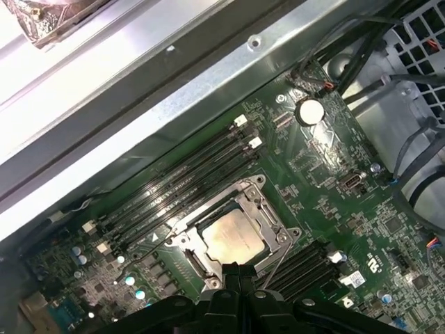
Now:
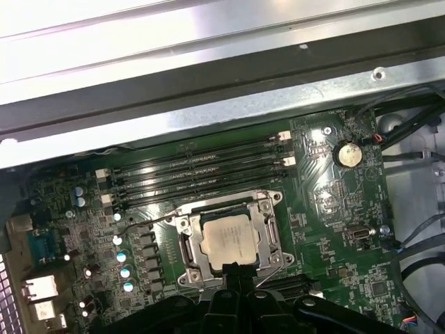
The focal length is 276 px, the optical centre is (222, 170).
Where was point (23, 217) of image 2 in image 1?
[36, 296]
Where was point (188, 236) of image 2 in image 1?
[193, 250]
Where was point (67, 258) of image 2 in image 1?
[92, 315]
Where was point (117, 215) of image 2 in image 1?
[121, 257]
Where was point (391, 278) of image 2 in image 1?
[401, 210]
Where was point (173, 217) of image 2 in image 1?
[172, 238]
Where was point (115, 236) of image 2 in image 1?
[127, 278]
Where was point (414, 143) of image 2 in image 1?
[370, 74]
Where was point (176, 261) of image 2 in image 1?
[193, 277]
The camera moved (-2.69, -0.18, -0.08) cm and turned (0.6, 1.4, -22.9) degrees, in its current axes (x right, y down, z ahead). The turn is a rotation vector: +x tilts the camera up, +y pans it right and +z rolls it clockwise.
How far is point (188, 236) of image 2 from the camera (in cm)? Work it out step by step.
Match in image 1: (193, 250)
Lens distortion: small
Corrected for the turn = (193, 250) rotated by (-0.6, -1.4, 22.9) degrees = (157, 234)
Disparity in x = 157 - 188 = -31 px
Pixels from centre = 157 - 222 = -65 px
Depth = (focal length * move right - pixels from centre * move ahead) / disparity = (276 * (-2.69) - (-65) * (-0.08)) / (-31) = (-742.44 - 5.2) / (-31) = -747.64 / (-31) = 24.1 cm
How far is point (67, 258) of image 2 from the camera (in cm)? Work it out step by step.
Match in image 1: (92, 315)
Lens distortion: small
Corrected for the turn = (92, 315) rotated by (-0.6, -1.4, 22.9) degrees = (35, 256)
Disparity in x = 35 - 67 = -32 px
Pixels from centre = 35 - 222 = -187 px
Depth = (focal length * move right - pixels from centre * move ahead) / disparity = (276 * (-2.69) - (-187) * (-0.08)) / (-32) = (-742.44 - 14.96) / (-32) = -757.4 / (-32) = 23.7 cm
